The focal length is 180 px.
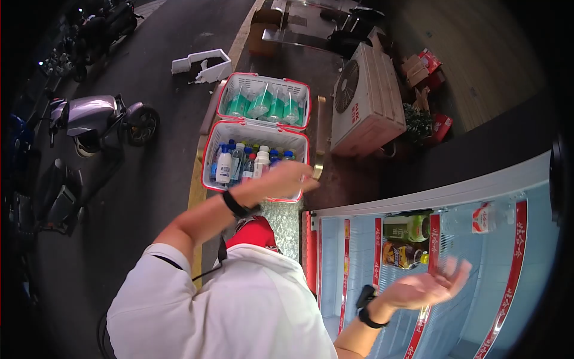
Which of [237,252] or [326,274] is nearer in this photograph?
[237,252]

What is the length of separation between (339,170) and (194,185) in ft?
3.944

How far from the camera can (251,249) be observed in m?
0.511

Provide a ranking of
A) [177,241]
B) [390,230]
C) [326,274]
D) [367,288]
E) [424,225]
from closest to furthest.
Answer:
[177,241] → [367,288] → [424,225] → [390,230] → [326,274]

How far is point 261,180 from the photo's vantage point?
38.4 centimetres

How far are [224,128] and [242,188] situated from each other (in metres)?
0.512

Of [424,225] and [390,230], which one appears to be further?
[390,230]

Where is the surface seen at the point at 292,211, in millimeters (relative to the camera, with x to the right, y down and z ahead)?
(61, 249, 1418)

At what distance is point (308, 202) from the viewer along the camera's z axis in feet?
4.855

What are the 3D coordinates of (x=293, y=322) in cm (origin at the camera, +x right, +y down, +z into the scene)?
(1.6, 27.0, 27.2)

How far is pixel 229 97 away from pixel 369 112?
789 millimetres

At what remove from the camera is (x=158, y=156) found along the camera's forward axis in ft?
4.412

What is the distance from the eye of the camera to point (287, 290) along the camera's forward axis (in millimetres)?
341

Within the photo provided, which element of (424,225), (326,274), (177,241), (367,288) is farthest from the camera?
(326,274)

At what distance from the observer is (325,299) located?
1.074 meters

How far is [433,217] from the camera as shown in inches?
13.63

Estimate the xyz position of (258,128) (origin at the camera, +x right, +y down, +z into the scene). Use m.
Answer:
(-0.114, -0.224, 0.773)

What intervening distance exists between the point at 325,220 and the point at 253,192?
87.0 centimetres

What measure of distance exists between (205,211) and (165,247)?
115mm

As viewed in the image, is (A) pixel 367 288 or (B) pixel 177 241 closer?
(B) pixel 177 241

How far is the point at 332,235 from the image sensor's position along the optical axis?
3.860 ft

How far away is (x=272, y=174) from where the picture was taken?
38.8cm

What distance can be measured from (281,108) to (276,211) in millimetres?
811
